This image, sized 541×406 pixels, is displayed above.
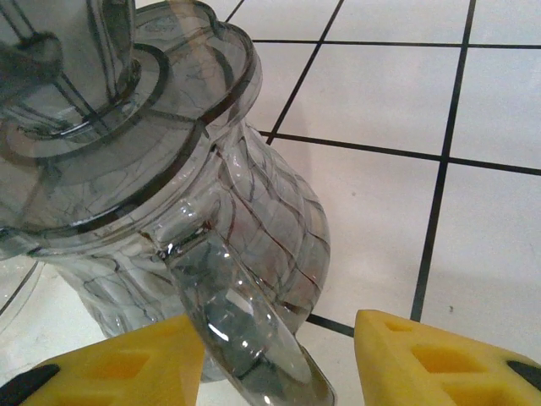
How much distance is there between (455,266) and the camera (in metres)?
0.14

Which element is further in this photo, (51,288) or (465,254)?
(51,288)

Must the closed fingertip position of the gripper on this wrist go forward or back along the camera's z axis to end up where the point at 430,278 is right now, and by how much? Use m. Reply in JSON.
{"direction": "forward", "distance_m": 0.049}

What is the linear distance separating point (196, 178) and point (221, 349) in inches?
1.43

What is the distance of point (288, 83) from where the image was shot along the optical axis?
0.24 meters

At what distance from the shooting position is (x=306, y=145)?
0.657ft

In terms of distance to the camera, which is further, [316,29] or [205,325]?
[316,29]

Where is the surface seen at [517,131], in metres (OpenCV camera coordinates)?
(0.130, -0.039, 0.173)

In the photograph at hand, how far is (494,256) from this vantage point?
14.2cm

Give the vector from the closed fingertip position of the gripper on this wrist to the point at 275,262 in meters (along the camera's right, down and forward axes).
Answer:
(0.000, -0.016, 0.015)

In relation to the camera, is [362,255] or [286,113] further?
[286,113]

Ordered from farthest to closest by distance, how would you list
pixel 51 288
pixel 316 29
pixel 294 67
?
1. pixel 316 29
2. pixel 294 67
3. pixel 51 288

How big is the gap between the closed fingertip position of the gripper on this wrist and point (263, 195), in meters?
0.04

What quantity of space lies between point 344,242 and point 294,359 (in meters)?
0.10

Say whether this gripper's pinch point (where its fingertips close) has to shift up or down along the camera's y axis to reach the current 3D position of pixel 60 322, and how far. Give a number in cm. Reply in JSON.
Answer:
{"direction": "down", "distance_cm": 2.5}

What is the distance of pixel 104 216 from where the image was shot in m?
0.06

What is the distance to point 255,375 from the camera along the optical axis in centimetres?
6.6

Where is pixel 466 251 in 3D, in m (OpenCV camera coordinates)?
(0.086, 0.020, 0.145)

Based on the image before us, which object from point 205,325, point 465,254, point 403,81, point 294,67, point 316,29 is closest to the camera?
point 205,325

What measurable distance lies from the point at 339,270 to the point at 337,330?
2.7 centimetres

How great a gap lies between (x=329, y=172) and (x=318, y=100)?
6.2 centimetres

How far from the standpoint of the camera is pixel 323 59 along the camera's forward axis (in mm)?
243

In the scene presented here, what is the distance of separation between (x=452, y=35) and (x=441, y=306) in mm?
191

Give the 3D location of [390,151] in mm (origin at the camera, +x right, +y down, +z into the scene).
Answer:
(67, -30, 184)

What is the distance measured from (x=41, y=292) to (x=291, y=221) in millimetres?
155

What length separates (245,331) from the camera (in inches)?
2.63

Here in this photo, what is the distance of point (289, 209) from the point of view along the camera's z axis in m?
0.12
